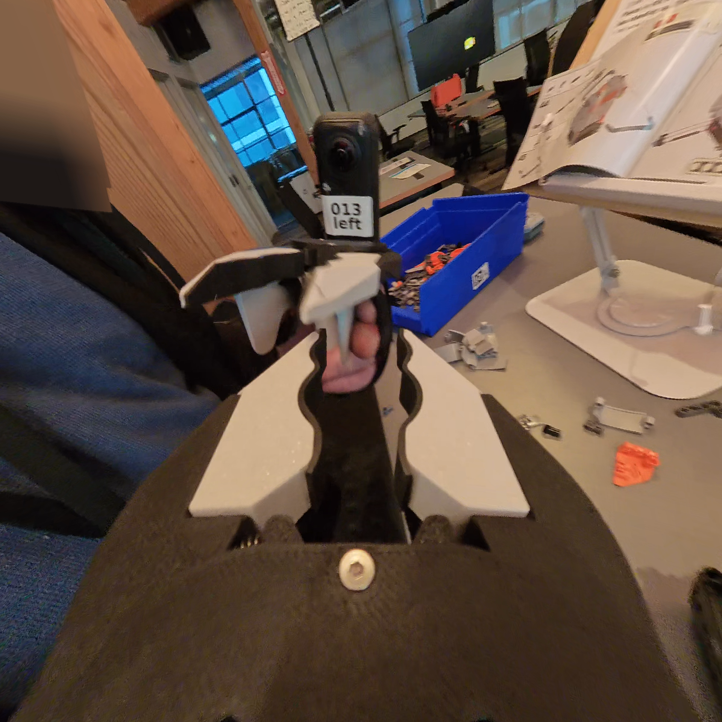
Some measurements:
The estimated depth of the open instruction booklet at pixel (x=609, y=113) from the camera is 0.278 m.
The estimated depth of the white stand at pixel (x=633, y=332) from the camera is 0.357 m.
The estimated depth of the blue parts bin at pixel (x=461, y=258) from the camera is 0.448 m.
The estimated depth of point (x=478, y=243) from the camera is 0.462 m.
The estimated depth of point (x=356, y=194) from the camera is 0.225 m.
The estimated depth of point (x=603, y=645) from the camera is 0.042 m.
